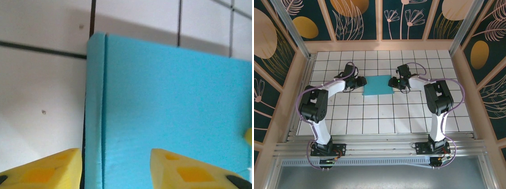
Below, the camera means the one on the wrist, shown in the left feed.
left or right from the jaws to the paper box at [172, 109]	right
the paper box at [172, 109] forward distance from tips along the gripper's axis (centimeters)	6.0
